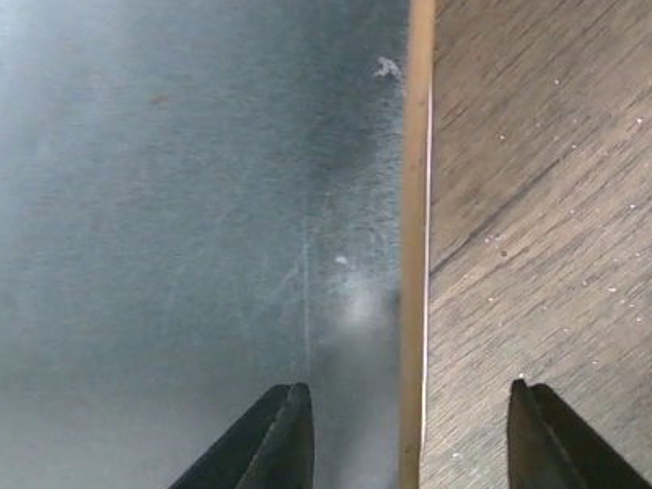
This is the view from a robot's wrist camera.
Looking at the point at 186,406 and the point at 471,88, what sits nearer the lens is the point at 471,88.
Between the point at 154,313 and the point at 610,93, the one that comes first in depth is the point at 610,93.
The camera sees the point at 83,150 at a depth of 13.2 centimeters.
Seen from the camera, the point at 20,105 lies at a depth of 13.1 centimeters.
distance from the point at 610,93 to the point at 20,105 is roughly 11.6 centimeters
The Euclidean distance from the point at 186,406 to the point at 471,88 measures 9.2 centimeters.
